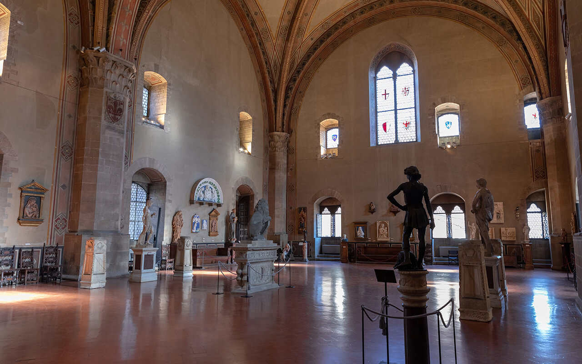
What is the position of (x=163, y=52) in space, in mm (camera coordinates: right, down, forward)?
(-5043, -5115, 15227)

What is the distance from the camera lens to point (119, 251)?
12.5 m

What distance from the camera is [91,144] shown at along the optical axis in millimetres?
12055

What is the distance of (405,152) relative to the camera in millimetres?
19703

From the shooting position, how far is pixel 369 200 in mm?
20141

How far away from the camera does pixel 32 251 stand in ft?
35.8

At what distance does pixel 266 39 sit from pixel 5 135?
533 inches

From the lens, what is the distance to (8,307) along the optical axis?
713cm

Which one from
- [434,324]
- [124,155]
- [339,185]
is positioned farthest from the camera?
[339,185]

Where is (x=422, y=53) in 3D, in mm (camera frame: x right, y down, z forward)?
(6799, -6612, 19891)

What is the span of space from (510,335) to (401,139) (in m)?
15.6

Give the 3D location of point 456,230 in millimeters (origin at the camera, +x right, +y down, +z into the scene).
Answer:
(8521, 2490, 19797)

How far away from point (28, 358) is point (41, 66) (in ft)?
32.9

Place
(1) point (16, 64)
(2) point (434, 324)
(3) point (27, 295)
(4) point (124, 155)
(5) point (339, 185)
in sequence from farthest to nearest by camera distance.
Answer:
(5) point (339, 185), (4) point (124, 155), (1) point (16, 64), (3) point (27, 295), (2) point (434, 324)

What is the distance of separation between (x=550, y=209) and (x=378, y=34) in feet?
39.5

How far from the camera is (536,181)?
671 inches

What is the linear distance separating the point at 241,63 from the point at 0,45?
10.7 m

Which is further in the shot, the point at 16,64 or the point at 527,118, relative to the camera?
the point at 527,118

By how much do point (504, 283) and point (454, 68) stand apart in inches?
540

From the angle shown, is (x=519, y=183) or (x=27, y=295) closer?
(x=27, y=295)

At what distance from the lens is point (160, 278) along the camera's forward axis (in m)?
12.0

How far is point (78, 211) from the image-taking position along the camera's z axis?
11.8 meters

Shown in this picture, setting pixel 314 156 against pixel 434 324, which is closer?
pixel 434 324
